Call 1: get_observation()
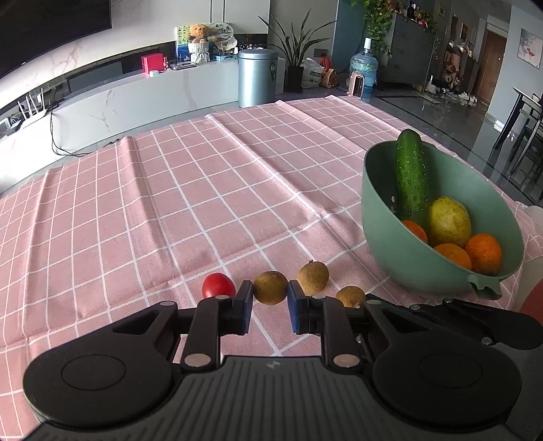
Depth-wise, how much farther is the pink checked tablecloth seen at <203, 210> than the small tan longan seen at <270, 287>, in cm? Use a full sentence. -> Relative to the small tan longan seen at <270, 287>, the pink checked tablecloth seen at <203, 210> is further back by 13.3 centimetres.
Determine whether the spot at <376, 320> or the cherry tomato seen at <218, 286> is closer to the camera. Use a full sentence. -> Measured from the camera, the closer of the spot at <376, 320> and the cherry tomato seen at <218, 286> is the spot at <376, 320>.
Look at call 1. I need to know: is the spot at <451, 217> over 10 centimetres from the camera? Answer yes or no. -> yes
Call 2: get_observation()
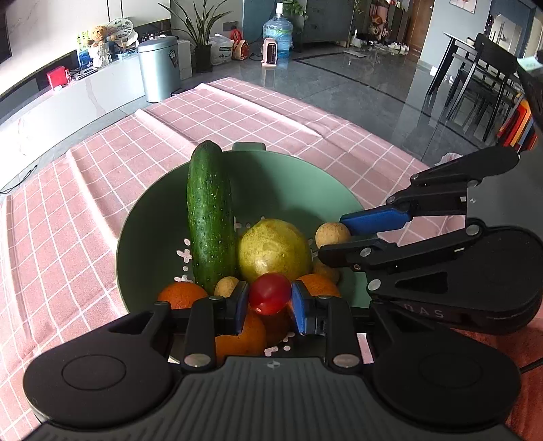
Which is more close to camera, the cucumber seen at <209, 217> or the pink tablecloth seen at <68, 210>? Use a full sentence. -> Measured from the camera, the closer of the cucumber seen at <209, 217> and the pink tablecloth seen at <68, 210> is the cucumber.
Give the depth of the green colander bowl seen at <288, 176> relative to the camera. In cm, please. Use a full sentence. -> The z-distance from the camera to the green colander bowl seen at <288, 176> is 24.2 centimetres.
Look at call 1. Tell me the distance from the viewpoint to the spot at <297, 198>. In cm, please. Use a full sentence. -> The spot at <297, 198> appears at a camera distance of 29.4 centimetres.
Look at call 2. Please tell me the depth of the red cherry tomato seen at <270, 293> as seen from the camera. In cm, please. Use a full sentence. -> The red cherry tomato seen at <270, 293> is at a depth of 14.5 centimetres.
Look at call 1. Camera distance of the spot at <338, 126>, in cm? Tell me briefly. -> The depth of the spot at <338, 126> is 46.4 centimetres.
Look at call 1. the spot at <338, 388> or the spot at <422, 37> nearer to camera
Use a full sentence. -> Comparing the spot at <338, 388> with the spot at <422, 37>, the nearer to the camera is the spot at <338, 388>.
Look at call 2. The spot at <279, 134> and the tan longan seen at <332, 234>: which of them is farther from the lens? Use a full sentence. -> Looking at the spot at <279, 134> and the tan longan seen at <332, 234>, the one further back is the spot at <279, 134>.
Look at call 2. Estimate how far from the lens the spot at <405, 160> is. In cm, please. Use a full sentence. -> As far as I can tell, the spot at <405, 160> is 39.2 centimetres from the camera.
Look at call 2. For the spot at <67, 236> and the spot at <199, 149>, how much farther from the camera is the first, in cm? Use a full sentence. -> Along the optical axis, the spot at <67, 236> is offset behind the spot at <199, 149> by 5.0 centimetres.
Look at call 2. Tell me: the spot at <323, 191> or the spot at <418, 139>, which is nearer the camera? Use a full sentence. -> From the camera's viewpoint, the closer of the spot at <323, 191> and the spot at <418, 139> is the spot at <323, 191>.
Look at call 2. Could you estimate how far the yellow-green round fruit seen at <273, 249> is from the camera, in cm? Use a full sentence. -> Seen from the camera, the yellow-green round fruit seen at <273, 249> lies at a depth of 19.2 centimetres.
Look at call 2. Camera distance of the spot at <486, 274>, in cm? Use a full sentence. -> The spot at <486, 274> has a depth from the camera of 7.1 centimetres.
